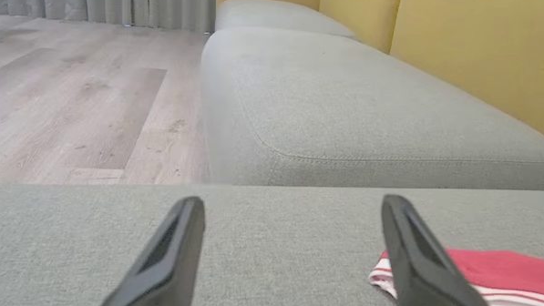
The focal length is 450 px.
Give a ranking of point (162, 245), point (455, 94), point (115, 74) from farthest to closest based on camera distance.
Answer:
point (115, 74) → point (455, 94) → point (162, 245)

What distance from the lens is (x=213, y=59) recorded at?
3.996ft

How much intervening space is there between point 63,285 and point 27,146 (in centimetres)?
121.5

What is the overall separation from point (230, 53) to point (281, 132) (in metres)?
0.560

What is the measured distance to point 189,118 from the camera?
5.503ft

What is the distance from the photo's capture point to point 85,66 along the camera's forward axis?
2219 mm

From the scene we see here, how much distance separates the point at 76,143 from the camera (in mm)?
1370

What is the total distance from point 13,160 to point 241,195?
3.530 ft

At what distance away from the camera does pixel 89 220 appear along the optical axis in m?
0.327

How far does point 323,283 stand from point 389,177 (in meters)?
0.361

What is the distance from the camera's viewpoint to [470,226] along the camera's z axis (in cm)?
35.9

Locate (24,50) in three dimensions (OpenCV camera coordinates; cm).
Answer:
(-130.6, -54.1, 240.0)

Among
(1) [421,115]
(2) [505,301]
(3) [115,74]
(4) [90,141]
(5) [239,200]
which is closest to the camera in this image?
(2) [505,301]

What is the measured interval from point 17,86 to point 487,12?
5.677 feet

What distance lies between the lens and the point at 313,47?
3.795 feet

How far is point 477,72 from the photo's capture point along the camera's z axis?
42.23 inches

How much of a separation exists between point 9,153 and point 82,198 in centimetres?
106.5

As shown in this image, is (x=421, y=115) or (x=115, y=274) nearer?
(x=115, y=274)

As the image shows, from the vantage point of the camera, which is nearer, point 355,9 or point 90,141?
point 90,141

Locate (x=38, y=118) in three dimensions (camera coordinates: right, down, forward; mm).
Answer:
(-782, -114, 1522)

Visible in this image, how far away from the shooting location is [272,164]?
598 millimetres

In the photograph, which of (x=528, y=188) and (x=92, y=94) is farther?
(x=92, y=94)

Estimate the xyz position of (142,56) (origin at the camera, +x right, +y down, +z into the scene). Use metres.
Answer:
(-0.720, -0.537, 2.540)
